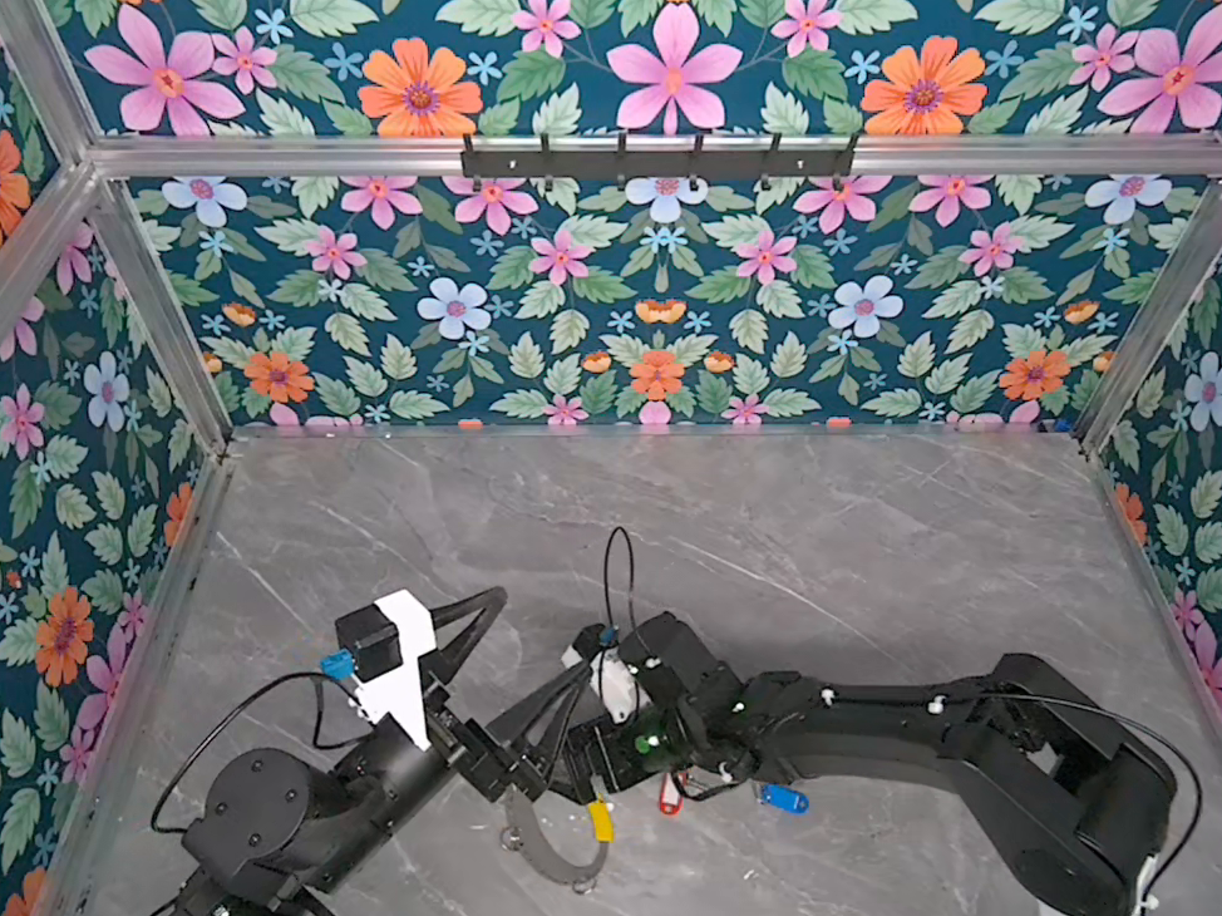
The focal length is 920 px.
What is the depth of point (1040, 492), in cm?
117.1
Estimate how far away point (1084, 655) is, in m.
1.02
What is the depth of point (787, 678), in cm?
71.7
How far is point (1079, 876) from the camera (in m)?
0.50
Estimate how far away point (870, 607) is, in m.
1.05
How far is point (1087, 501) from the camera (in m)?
1.15
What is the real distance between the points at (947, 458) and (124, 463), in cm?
102.1
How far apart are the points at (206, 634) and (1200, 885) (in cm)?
105.0
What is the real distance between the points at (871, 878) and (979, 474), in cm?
56.2
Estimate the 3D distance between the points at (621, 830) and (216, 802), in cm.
49.1
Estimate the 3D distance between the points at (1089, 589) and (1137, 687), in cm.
12.4
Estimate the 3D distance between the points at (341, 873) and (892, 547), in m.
0.77
